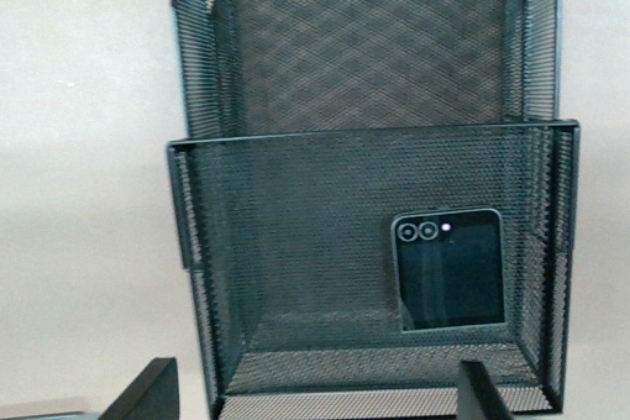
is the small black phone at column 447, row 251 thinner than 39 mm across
no
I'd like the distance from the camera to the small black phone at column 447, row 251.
around 315 mm
